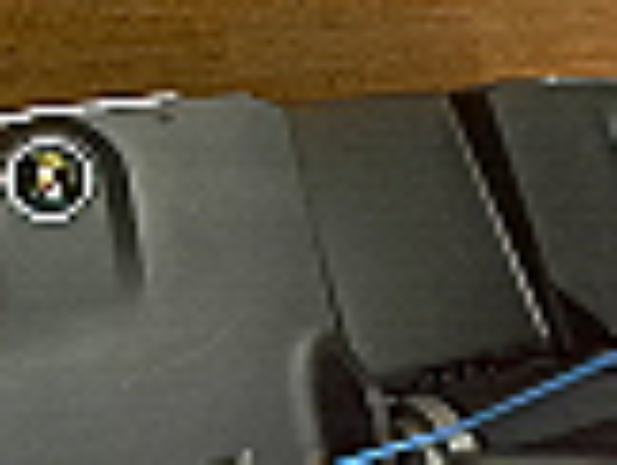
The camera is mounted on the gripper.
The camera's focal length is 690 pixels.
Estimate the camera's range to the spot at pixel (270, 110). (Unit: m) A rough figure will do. Close to 0.53 meters.
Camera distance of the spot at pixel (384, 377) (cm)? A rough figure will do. Roughly 51 centimeters from the viewpoint.
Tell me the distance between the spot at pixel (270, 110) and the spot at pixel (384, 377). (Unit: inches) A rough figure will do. It's about 9 inches.
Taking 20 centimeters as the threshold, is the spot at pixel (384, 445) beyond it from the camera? yes
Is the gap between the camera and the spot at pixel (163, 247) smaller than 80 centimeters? yes
